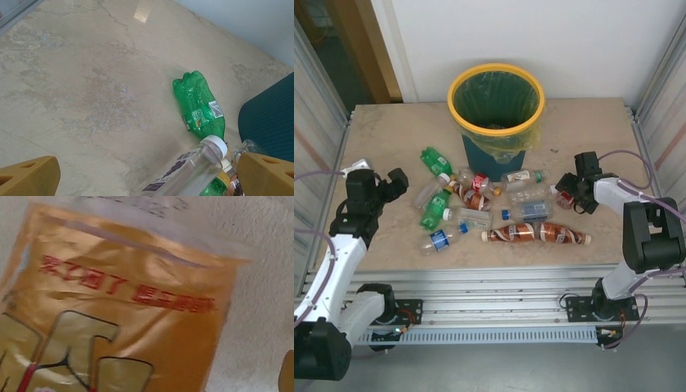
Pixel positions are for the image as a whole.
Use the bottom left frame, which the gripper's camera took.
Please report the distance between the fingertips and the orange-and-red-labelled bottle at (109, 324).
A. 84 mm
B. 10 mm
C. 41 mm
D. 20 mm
C
